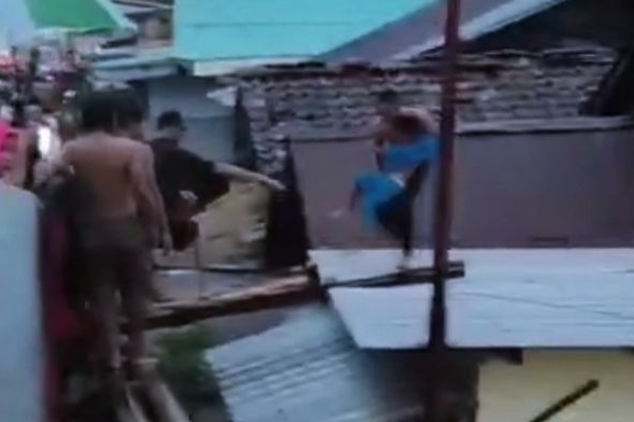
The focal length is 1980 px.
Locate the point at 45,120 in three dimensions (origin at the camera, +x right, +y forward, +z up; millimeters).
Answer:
(-2388, 17584, 801)

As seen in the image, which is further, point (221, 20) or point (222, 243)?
point (221, 20)

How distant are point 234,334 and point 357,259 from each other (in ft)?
3.93

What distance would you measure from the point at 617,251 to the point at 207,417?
330 centimetres

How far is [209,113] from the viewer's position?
3363 cm

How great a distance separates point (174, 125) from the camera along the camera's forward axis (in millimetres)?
19018

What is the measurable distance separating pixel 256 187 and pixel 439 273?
12563 millimetres

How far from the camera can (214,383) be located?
13.0 meters

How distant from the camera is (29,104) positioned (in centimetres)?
2102

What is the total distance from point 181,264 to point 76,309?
13059 mm

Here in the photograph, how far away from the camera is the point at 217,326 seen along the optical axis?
48.5 ft

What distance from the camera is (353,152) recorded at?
1744 centimetres

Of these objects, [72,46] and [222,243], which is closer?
[222,243]

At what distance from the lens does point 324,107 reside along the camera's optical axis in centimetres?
2138

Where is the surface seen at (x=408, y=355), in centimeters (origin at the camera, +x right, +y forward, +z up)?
(53, 1141, -83)

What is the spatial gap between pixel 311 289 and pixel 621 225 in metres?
3.58

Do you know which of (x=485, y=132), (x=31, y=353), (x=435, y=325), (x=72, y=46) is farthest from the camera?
(x=72, y=46)

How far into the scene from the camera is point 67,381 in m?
5.81

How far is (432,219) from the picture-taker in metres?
14.8

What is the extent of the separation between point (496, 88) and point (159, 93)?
46.6 feet

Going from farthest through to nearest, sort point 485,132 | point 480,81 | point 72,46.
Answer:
point 72,46 > point 480,81 > point 485,132

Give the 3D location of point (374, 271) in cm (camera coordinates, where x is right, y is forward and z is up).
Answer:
(37, 1286, -39)

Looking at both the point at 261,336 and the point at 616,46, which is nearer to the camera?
the point at 261,336
